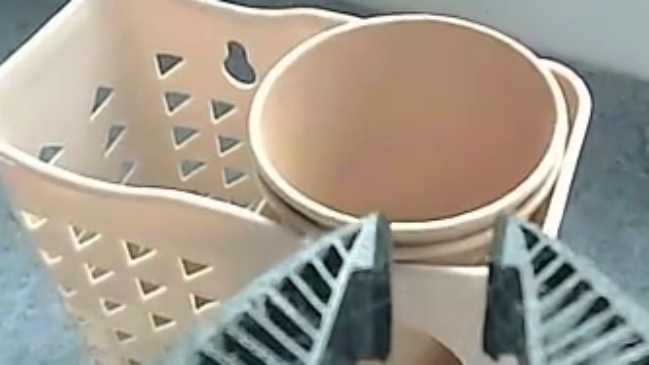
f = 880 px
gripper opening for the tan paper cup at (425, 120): 74 mm
